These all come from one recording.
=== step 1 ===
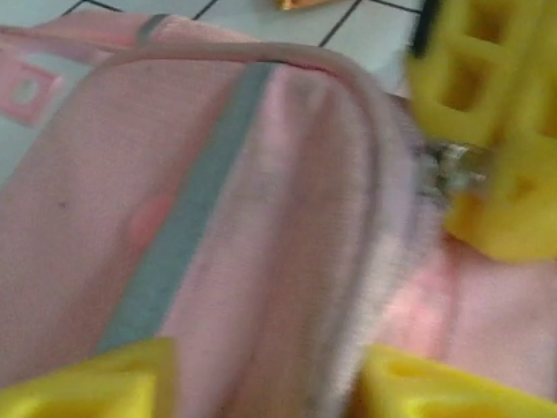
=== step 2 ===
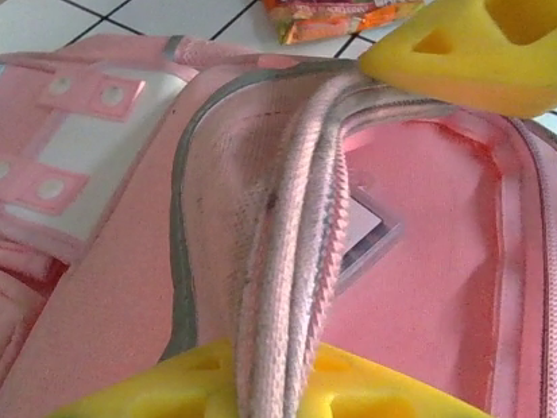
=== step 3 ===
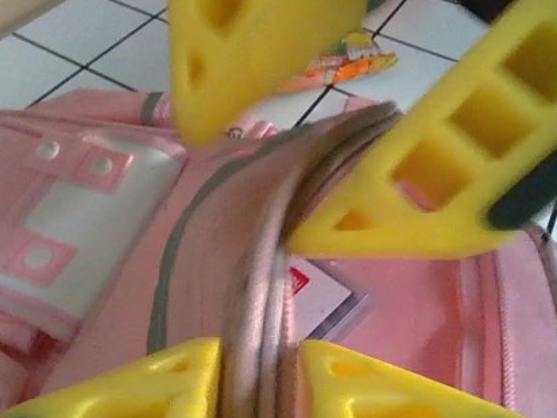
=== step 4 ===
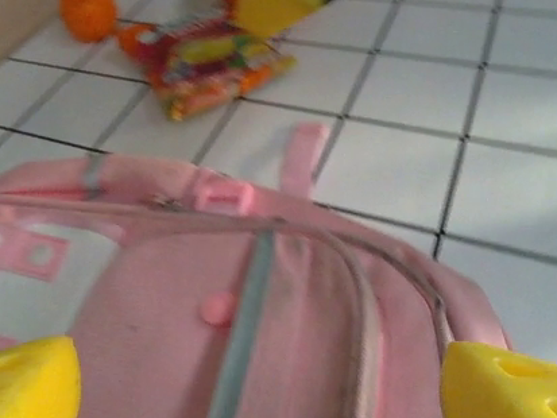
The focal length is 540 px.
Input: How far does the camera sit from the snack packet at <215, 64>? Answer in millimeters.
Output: 479 mm.
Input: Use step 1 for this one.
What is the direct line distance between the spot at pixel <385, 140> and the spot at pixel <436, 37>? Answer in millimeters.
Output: 25 mm.
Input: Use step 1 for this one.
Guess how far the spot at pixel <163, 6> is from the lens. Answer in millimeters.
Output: 406 mm.
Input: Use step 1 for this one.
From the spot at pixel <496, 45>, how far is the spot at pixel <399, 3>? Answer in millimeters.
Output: 324 mm.
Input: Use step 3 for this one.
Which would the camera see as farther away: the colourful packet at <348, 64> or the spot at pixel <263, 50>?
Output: The colourful packet at <348, 64>.
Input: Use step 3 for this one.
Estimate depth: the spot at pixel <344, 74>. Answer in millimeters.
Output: 458 mm.
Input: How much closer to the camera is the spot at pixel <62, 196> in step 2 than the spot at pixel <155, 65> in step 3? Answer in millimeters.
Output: 232 mm.
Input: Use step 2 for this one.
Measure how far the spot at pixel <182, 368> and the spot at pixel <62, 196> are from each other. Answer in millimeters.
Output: 188 mm.
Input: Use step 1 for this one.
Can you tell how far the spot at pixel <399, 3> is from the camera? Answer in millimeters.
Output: 390 mm.
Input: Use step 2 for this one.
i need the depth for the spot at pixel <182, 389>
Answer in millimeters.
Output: 74 mm.
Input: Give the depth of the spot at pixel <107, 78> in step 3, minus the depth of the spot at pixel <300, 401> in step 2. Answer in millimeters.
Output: 392 mm.
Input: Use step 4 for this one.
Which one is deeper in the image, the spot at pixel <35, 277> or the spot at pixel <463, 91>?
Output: The spot at pixel <463, 91>.
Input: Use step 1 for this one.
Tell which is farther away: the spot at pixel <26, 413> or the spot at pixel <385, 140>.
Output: The spot at pixel <385, 140>.
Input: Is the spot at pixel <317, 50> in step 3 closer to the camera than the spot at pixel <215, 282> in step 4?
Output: Yes.
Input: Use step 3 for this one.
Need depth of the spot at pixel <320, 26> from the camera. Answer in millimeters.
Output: 114 mm.
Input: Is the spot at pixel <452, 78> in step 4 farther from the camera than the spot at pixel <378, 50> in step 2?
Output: Yes.
